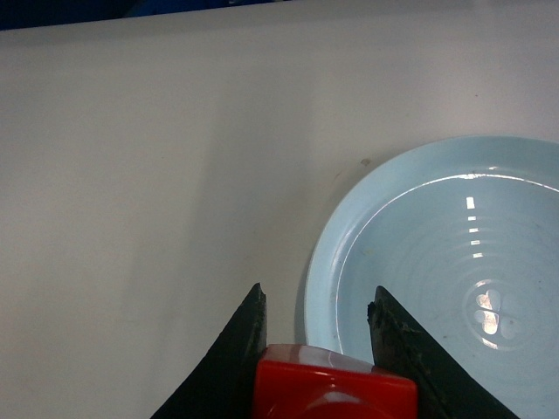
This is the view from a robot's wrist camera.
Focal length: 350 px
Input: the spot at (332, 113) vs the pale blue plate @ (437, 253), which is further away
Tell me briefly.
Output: The spot at (332, 113), by depth.
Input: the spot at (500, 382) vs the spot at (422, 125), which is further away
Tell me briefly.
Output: The spot at (422, 125), by depth.
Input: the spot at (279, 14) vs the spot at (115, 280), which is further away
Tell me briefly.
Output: The spot at (279, 14), by depth.
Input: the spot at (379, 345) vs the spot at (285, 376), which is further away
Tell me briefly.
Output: The spot at (379, 345), by depth.
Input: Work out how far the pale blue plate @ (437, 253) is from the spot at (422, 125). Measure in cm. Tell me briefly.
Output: ~9 cm
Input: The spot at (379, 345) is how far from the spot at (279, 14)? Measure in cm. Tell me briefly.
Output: ~31 cm
